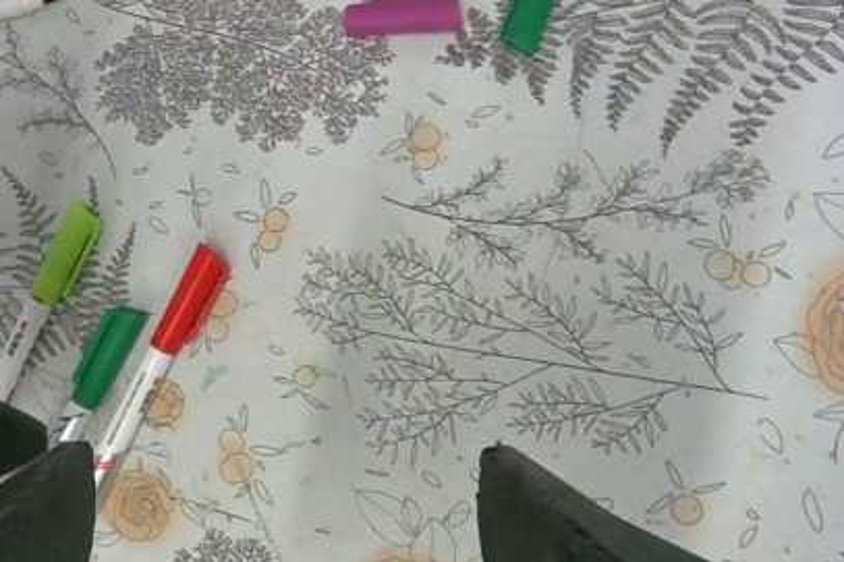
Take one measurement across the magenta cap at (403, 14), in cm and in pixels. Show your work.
Real span: about 4.1 cm
Opposite edges: (344, 18), (460, 12)
Span in pixels = sqrt((460 - 344)^2 + (18 - 12)^2) = 116 px
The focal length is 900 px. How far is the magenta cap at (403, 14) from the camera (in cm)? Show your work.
Distance = focal length * real span / span in pixels = 900 * 4.1 / 116 = 31.8 cm
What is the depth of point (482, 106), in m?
0.309
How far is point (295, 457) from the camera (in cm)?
32.3
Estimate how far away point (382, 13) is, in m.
0.315
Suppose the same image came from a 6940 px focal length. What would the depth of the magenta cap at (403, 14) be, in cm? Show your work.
Distance = focal length * real span / span in pixels = 6940 * 4.1 / 116 = 245.3 cm
